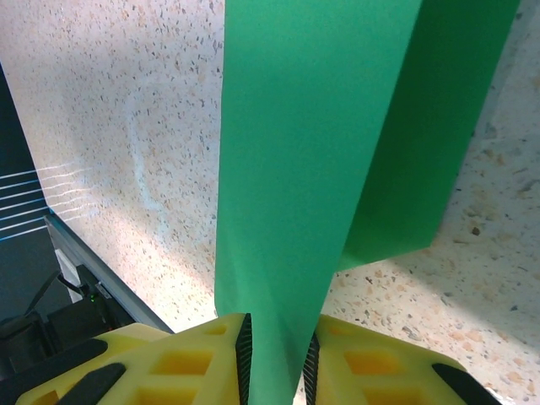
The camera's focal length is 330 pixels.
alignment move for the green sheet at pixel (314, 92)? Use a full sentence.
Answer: Aligning the claw with the green sheet at pixel (314, 92) in the end effector's frame takes 0.8 cm to the right and 6.3 cm up.
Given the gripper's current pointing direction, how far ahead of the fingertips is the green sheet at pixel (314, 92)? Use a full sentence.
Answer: Along the gripper's pointing direction, the green sheet at pixel (314, 92) lies ahead of the fingertips by 0.5 cm.
